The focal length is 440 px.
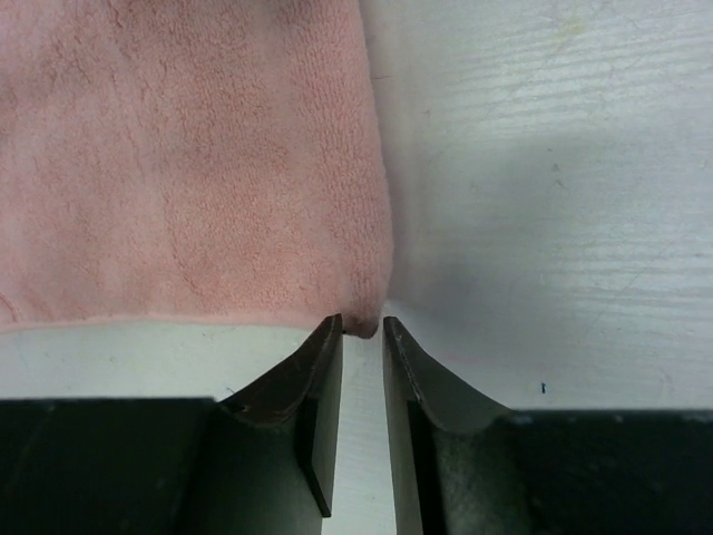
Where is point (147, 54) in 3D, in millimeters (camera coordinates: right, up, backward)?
(-83, 84, -165)

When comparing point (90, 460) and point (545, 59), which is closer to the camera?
point (90, 460)

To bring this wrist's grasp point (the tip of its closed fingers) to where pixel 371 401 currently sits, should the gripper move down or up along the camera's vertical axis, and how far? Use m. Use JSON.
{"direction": "down", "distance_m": 0.036}

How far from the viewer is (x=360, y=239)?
161 mm

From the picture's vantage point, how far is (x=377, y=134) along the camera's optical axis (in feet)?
0.498

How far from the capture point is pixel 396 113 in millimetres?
150

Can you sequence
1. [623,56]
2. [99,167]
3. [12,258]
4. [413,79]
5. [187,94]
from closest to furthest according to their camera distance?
[623,56]
[413,79]
[187,94]
[99,167]
[12,258]

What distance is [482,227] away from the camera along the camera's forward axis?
0.493ft

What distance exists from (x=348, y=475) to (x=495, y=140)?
15.6cm

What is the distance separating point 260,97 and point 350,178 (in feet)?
0.147

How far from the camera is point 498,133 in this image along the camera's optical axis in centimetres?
14.0

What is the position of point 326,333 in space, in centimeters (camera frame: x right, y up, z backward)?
(-1.1, -1.7, -12.8)

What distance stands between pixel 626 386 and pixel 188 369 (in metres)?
0.192

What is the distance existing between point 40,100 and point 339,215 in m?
0.145

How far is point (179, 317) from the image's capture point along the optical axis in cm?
20.6

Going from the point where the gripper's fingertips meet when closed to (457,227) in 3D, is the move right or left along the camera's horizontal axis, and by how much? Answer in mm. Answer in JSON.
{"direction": "right", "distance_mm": 33}

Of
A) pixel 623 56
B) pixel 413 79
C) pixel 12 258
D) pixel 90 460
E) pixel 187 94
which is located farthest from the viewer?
pixel 12 258

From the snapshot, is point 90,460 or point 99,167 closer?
point 90,460

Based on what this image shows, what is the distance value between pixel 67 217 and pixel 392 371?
0.586ft

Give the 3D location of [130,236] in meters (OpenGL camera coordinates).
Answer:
(-0.106, 0.017, -0.197)

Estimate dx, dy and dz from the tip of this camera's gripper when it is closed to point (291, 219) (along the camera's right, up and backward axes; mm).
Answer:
(-27, 39, -21)

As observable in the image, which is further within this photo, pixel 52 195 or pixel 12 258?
pixel 12 258

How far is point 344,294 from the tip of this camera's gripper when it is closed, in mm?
23

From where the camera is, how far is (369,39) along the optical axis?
0.482ft

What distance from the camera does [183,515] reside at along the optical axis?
35 millimetres

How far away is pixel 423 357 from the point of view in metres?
0.107

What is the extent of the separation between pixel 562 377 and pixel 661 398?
0.031 metres
